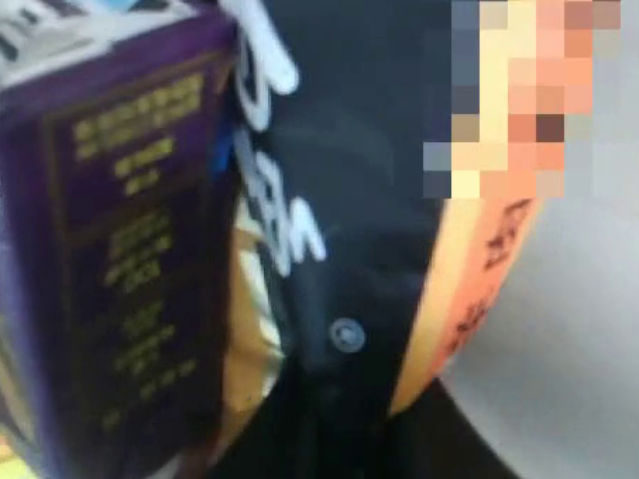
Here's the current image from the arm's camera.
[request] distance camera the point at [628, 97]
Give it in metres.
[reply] The camera is 0.103 metres from the point at [628, 97].
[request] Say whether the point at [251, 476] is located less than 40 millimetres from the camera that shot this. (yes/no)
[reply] no
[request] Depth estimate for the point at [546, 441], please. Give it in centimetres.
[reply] I'd estimate 12.1 centimetres.
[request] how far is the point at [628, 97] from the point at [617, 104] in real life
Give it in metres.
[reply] Around 0.002 metres.
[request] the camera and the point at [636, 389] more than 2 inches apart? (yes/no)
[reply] yes
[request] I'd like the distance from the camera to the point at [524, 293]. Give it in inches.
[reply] Around 4.8 inches.
